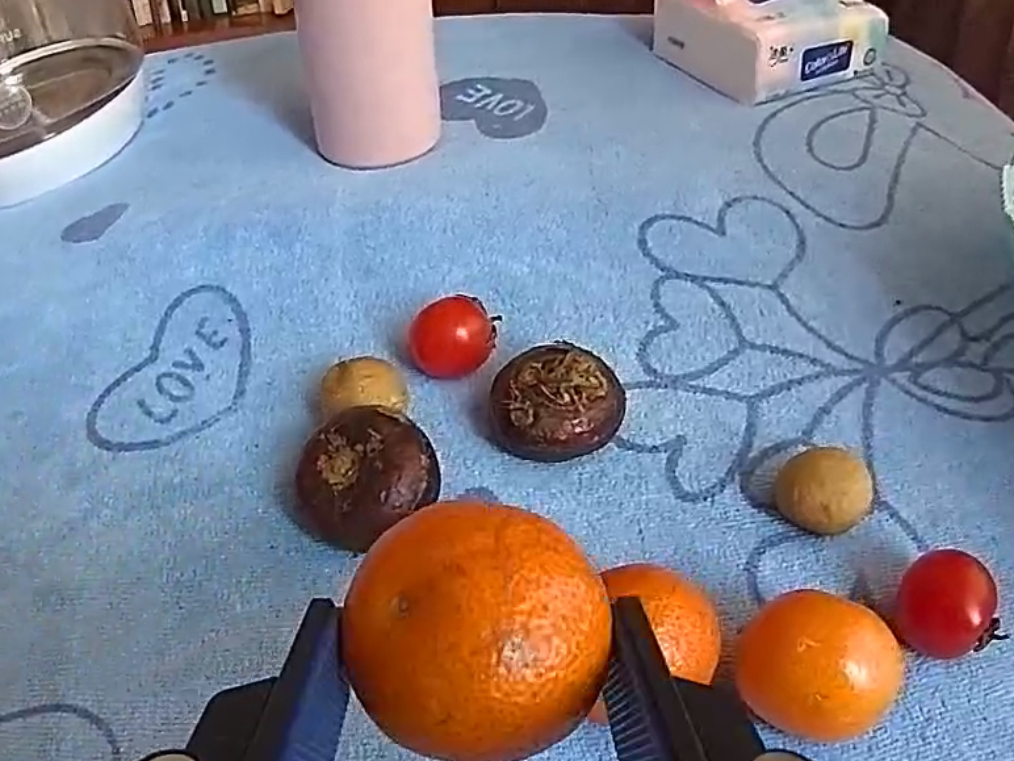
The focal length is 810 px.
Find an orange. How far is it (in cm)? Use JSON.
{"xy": [478, 622], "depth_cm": 10.1}
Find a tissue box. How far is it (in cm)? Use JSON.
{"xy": [770, 46], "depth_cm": 38.9}
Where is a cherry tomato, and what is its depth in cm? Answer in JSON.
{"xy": [945, 610], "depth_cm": 17.7}
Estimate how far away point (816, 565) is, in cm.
21.1
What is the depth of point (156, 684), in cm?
19.2
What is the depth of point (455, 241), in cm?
32.0
